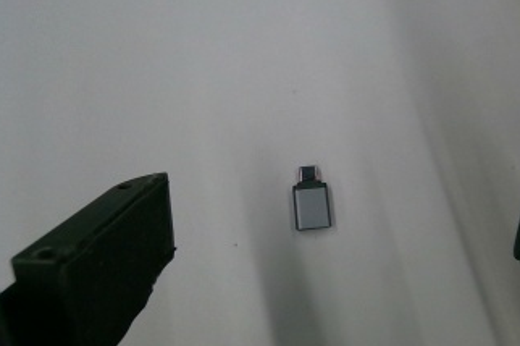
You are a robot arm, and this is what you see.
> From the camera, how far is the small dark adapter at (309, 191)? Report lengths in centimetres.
14.6 centimetres.
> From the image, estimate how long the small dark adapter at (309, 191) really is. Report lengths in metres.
0.026 metres.
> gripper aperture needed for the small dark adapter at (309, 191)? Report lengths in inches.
0.5 inches.
